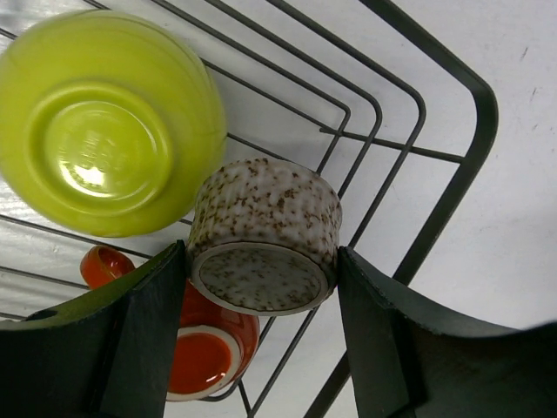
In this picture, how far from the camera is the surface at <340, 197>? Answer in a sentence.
The surface at <340, 197> sits about 262 mm away.
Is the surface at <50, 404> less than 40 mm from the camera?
No.
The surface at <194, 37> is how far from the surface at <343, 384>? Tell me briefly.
Approximately 207 mm.
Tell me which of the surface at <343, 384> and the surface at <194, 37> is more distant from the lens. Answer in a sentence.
The surface at <194, 37>, it's more distant.
